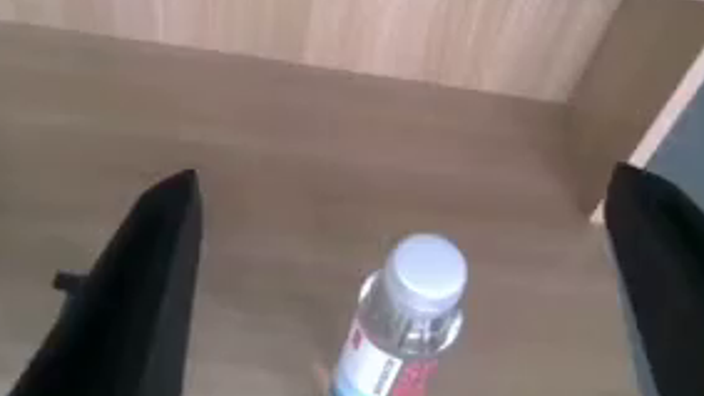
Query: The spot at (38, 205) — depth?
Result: 24.3 inches
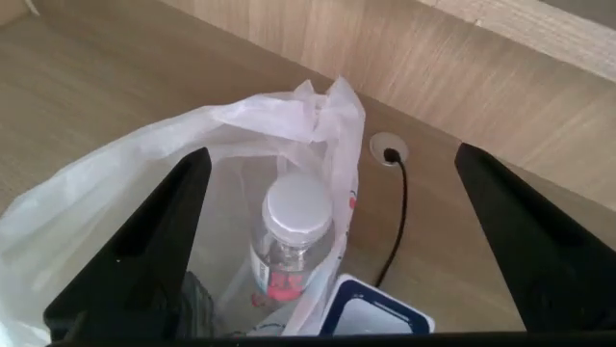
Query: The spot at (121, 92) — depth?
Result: 16.5 inches
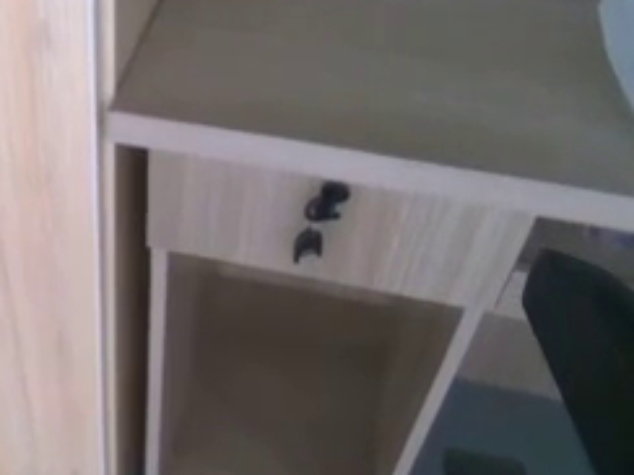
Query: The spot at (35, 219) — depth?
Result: 27.2 inches
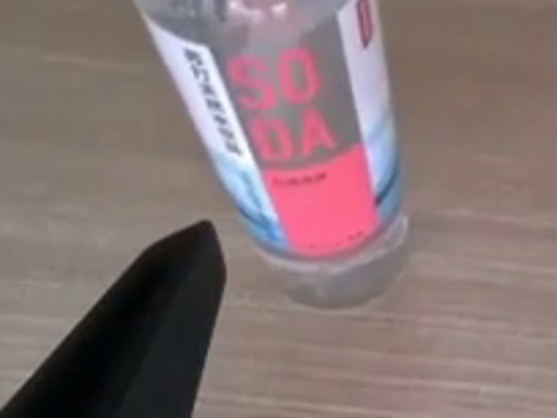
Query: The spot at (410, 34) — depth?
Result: 15.4 inches
